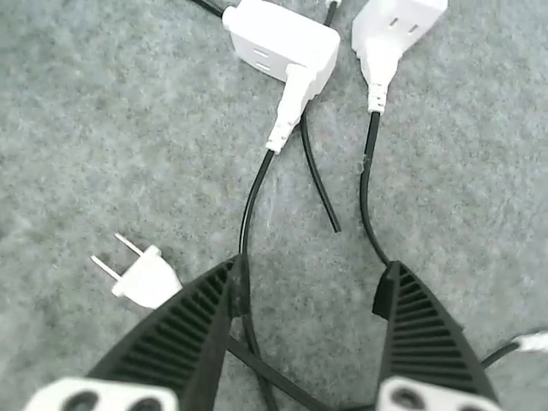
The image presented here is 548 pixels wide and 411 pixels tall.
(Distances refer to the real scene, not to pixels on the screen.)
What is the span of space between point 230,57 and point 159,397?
16.3 centimetres

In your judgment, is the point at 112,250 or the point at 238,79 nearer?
the point at 112,250

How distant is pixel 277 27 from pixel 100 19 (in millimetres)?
81

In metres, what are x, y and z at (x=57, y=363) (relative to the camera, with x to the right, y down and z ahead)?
(-0.086, 0.061, 0.148)

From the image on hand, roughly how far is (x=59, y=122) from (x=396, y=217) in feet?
0.547

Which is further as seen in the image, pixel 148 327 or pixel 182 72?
pixel 182 72

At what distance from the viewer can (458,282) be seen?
0.213 metres

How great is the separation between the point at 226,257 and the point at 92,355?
65mm

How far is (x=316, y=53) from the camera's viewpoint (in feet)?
0.569

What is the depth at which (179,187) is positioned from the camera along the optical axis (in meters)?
0.174

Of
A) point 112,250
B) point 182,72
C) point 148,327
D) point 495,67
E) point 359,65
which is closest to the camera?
point 148,327

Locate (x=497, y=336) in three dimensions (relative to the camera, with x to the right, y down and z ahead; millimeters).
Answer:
(120, 73, 215)

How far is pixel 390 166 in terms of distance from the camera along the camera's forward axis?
21.3 centimetres

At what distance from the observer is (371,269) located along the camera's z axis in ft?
0.646

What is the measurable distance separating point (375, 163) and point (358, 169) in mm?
12

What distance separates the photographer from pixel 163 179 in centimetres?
17.3

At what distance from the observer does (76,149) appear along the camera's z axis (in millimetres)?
164

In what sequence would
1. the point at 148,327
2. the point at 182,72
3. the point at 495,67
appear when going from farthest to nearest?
the point at 495,67 → the point at 182,72 → the point at 148,327

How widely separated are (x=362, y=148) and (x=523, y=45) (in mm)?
158

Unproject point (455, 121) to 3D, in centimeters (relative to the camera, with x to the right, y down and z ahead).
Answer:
(10.6, -5.1, 23.5)

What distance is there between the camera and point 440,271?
0.211 metres

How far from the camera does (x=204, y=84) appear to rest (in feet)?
0.613
